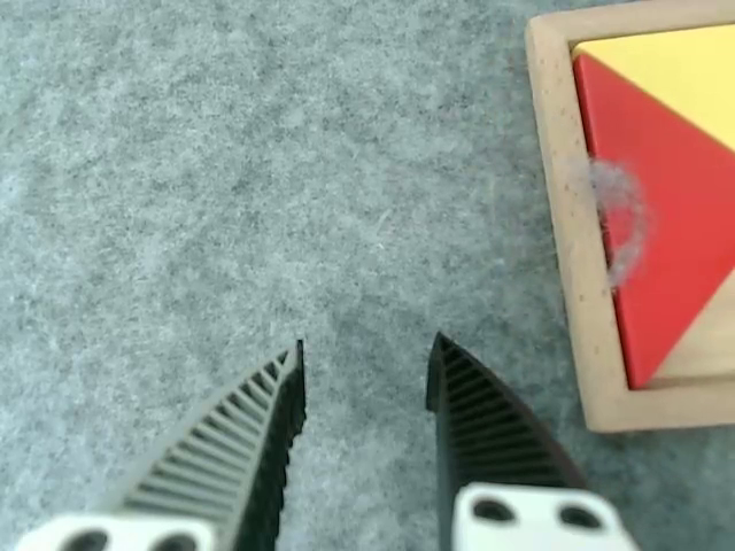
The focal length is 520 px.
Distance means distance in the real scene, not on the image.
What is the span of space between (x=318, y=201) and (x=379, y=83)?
4.3 cm

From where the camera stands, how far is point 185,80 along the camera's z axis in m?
0.174

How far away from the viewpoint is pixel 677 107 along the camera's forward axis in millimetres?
146

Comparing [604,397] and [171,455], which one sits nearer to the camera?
[171,455]

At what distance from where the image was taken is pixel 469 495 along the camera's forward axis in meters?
0.077

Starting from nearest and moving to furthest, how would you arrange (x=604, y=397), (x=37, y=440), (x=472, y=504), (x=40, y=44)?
(x=472, y=504) → (x=604, y=397) → (x=37, y=440) → (x=40, y=44)

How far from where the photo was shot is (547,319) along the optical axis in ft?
0.486

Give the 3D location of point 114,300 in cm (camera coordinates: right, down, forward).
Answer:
(-7.8, 0.7, 16.3)

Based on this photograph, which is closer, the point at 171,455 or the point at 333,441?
the point at 171,455

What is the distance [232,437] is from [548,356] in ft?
0.302

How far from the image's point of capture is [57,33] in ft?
0.600

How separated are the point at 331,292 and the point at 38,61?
134 mm

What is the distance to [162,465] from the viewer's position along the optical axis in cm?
8.8

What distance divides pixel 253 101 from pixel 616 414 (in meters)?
0.142

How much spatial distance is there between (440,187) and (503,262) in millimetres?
30

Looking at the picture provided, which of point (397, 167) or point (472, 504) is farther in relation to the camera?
point (397, 167)

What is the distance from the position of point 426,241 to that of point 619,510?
0.089 m

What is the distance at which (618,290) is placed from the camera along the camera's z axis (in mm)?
139

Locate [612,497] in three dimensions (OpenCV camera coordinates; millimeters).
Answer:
(66, 59, 139)

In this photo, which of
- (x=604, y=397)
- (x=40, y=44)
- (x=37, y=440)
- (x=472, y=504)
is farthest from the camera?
(x=40, y=44)

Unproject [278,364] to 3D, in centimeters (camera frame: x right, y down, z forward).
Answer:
(-1.9, 2.0, 11.6)

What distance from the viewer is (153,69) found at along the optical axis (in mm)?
176

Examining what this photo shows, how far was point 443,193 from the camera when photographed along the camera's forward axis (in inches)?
6.21
